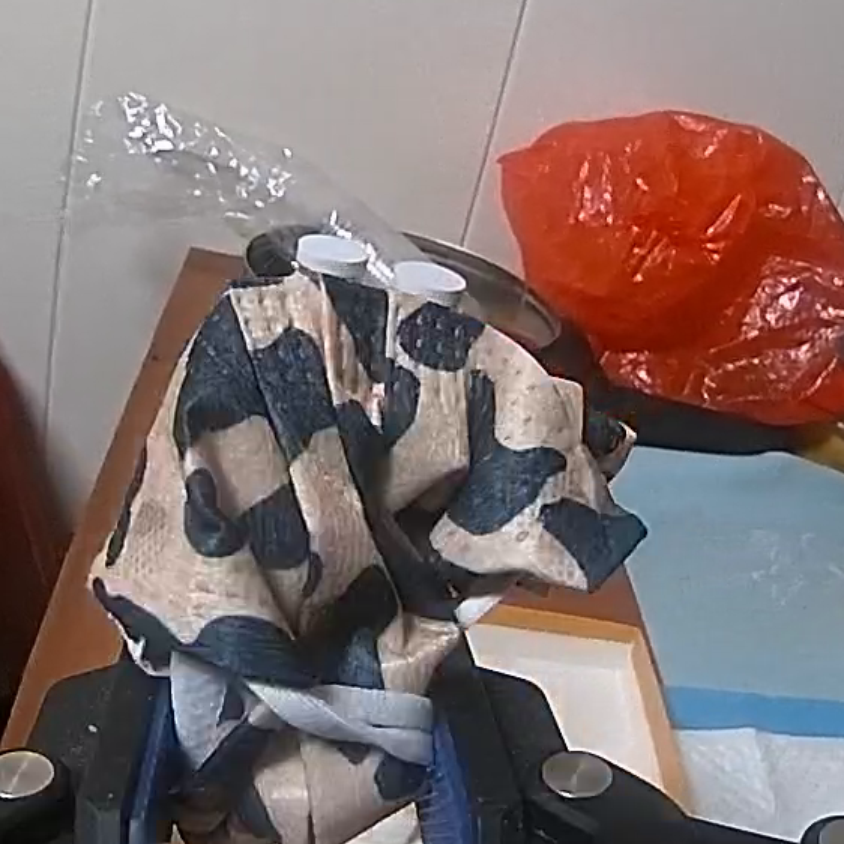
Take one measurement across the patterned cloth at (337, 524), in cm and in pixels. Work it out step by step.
True span ~ 5.2 cm
Edges: (174, 709), (504, 337)
Span in the image = sqrt((504 - 174)**2 + (709 - 337)**2) = 497 px
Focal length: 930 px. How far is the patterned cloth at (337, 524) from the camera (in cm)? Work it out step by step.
Distance from the camera = focal length * true span / span in the image = 930 * 5.2 / 497 = 9.7 cm
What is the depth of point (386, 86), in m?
0.829
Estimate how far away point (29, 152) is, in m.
0.866
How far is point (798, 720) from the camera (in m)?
0.453
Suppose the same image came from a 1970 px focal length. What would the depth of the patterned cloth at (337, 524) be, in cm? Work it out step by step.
Distance from the camera = focal length * true span / span in the image = 1970 * 5.2 / 497 = 20.6 cm
